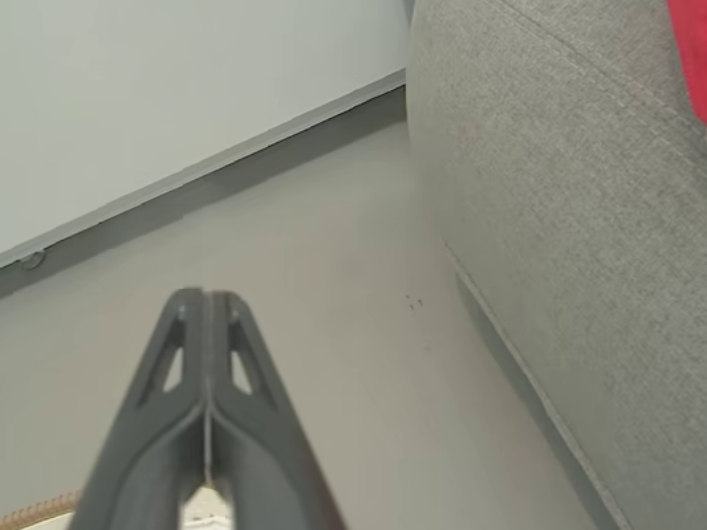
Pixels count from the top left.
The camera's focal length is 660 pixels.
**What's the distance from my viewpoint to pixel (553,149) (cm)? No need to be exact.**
Around 31 centimeters.

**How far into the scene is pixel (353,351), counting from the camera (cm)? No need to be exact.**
Close to 62 centimeters.

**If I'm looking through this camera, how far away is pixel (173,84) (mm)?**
Depth: 668 millimeters.

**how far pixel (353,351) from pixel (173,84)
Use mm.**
About 334 millimeters apart.

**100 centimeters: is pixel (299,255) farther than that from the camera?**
no

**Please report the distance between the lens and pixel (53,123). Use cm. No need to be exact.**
65 centimeters or so.

